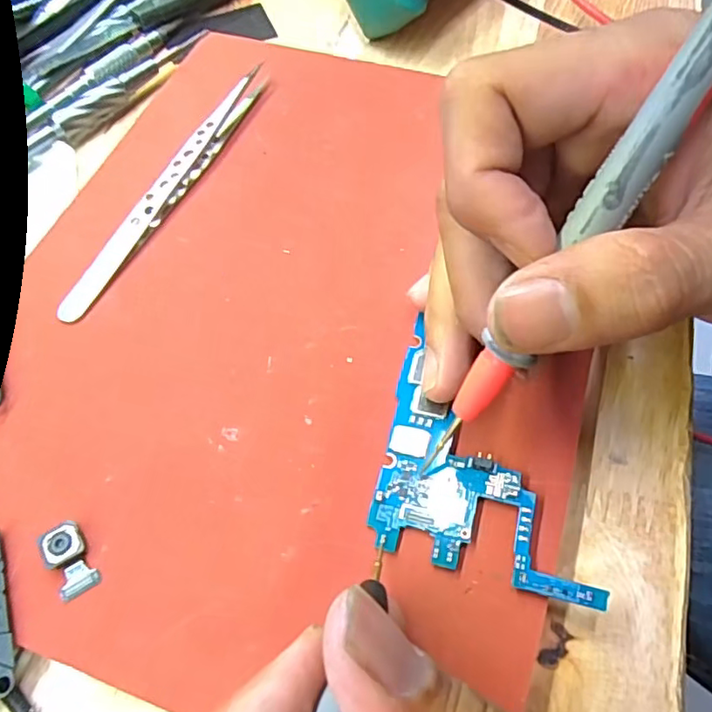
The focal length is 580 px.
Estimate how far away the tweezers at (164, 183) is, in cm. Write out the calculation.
Edge pixels: (259, 69), (56, 312)
Actual size across the line of sight ≈ 11.8 cm
Size in the image = √((259 - 56)² + (312 - 69)²) = 317 px
Distance from the camera = focal length · actual size / size in the image = 580 · 11.8 / 317 = 21.6 cm
